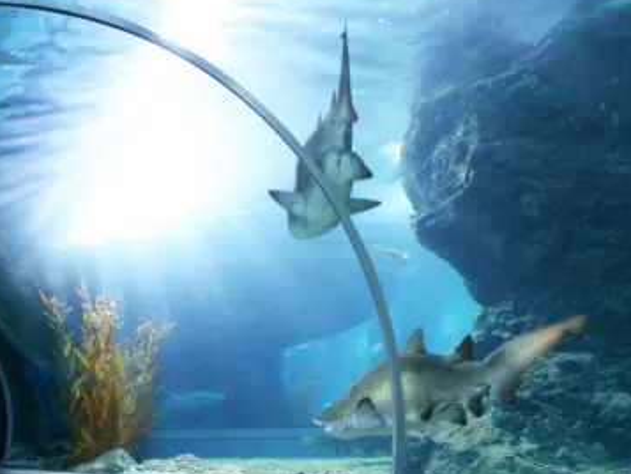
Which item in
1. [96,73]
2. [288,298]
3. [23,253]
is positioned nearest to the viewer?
[96,73]

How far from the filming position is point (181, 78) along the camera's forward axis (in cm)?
1068

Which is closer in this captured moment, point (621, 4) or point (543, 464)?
point (543, 464)

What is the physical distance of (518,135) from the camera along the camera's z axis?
14.9m

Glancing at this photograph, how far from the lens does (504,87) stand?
50.2 feet

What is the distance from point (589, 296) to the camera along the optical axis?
1373 cm

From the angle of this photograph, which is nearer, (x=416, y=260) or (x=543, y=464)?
(x=543, y=464)

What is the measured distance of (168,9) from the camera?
9.02m

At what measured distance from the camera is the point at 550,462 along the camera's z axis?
1179cm

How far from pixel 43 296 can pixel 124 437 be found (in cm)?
189

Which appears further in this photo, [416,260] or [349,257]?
[416,260]

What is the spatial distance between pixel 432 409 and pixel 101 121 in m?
5.16

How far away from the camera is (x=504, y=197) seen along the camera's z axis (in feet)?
47.5

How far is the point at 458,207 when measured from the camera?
15150 mm

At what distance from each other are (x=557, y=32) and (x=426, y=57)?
2487mm

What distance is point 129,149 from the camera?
9.97 metres

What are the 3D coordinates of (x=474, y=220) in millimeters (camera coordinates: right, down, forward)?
(2928, -301, 14978)

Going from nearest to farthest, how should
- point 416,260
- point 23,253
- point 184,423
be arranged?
point 23,253, point 184,423, point 416,260

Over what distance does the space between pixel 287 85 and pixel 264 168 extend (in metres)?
8.11

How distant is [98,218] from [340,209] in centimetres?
894

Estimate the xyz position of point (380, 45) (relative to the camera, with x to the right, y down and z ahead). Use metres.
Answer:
(1.15, -3.41, 14.43)

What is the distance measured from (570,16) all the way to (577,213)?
3993 millimetres

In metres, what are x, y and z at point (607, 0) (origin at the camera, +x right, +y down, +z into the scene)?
(5.28, -4.28, 15.10)
